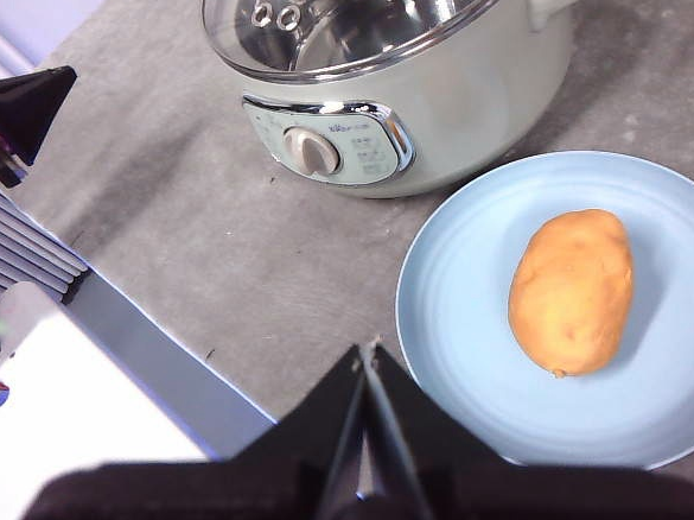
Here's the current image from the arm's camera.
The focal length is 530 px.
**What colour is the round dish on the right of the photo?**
The round dish is light blue.

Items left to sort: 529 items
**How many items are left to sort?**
There are 529 items left to sort.

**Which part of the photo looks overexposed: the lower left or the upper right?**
The lower left

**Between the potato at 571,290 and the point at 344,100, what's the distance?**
Approx. 16.1 cm.

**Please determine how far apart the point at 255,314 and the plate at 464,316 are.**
Approx. 15.9 cm.

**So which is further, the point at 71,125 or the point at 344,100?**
The point at 71,125.

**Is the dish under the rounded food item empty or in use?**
In use

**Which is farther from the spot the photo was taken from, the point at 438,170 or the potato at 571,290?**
The point at 438,170.

